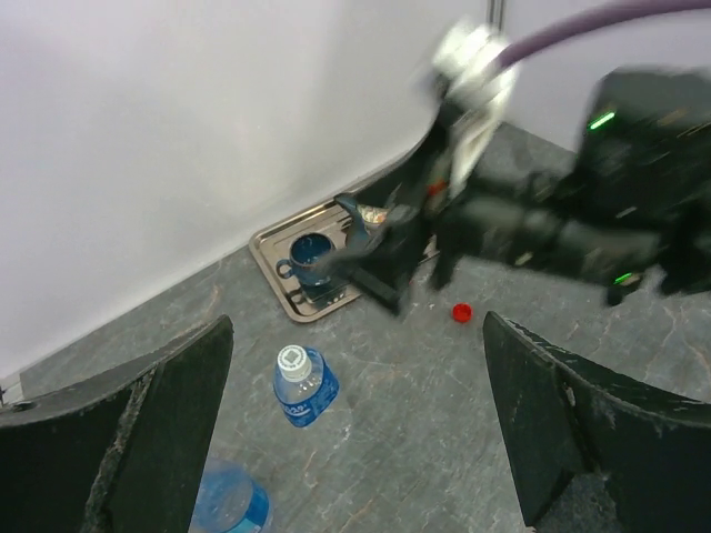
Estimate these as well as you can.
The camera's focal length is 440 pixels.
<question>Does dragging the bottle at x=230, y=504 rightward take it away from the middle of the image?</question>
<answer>no</answer>
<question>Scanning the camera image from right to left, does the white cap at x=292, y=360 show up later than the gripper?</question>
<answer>yes</answer>
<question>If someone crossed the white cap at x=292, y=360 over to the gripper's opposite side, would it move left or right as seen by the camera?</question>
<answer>right</answer>
